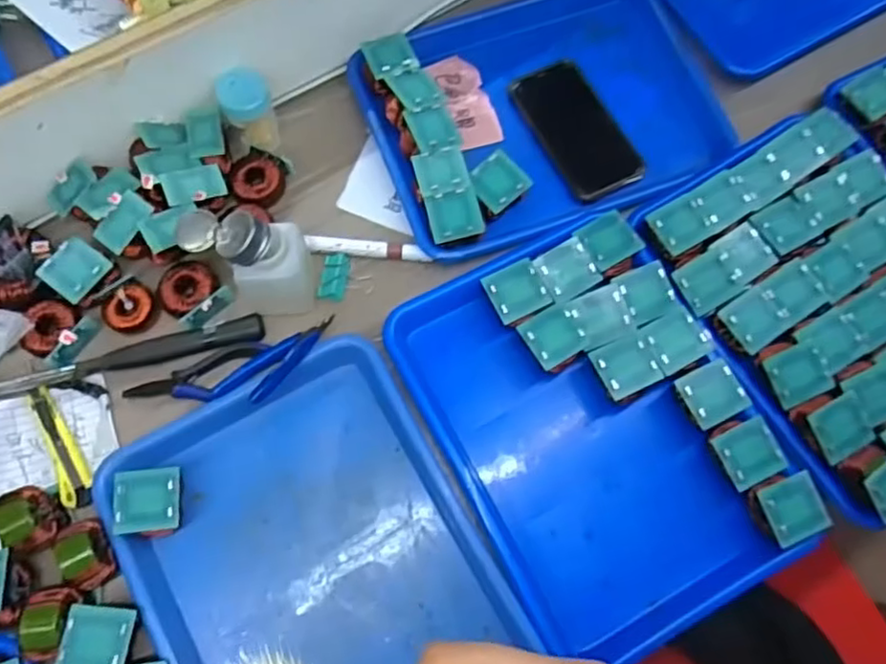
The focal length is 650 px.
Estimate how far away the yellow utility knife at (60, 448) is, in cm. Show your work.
Edges: (45, 387), (82, 506)
Actual size across the line of sight ~ 10.2 cm
Apparent size = sqrt((82 - 45)**2 + (506 - 387)**2) = 125 px
Depth = focal length * actual size / apparent size = 650 * 10.2 / 125 = 53.0 cm
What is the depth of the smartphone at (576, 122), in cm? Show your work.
Edges: (535, 71), (617, 189)
Actual size across the line of sight ~ 14.3 cm
Apparent size = sqrt((617 - 535)**2 + (189 - 71)**2) = 144 px
Depth = focal length * actual size / apparent size = 650 * 14.3 / 144 = 64.5 cm
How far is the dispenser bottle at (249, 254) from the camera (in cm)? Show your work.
Edges: (177, 242), (315, 280)
Actual size across the line of sight ~ 11.9 cm
Apparent size = sqrt((315 - 177)**2 + (280 - 242)**2) = 143 px
Depth = focal length * actual size / apparent size = 650 * 11.9 / 143 = 54.1 cm
